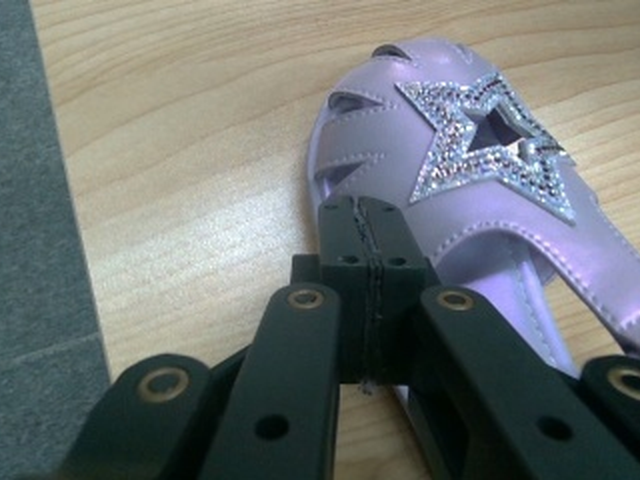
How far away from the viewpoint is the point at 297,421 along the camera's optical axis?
0.171 ft

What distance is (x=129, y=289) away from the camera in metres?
0.126

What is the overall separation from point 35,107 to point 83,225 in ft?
2.720

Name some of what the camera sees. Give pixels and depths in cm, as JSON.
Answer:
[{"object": "purple sandal", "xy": [493, 201], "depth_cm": 9.9}]

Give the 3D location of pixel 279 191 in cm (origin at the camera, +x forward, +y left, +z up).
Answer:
(14.0, 1.3, 1.6)

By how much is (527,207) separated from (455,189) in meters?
0.016

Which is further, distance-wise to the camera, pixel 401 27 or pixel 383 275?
pixel 401 27

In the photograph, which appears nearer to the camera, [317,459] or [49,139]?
[317,459]

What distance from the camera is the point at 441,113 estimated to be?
0.355 feet

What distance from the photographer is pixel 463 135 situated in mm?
105

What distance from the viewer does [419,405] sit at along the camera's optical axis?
79 millimetres

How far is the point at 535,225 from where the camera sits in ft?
0.312

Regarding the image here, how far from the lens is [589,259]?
0.299 ft

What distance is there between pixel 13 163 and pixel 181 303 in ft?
2.670

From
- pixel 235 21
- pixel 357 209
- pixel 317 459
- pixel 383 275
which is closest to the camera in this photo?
pixel 317 459

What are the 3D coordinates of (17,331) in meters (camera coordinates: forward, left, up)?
(0.692, 0.481, -0.145)

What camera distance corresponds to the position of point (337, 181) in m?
0.123
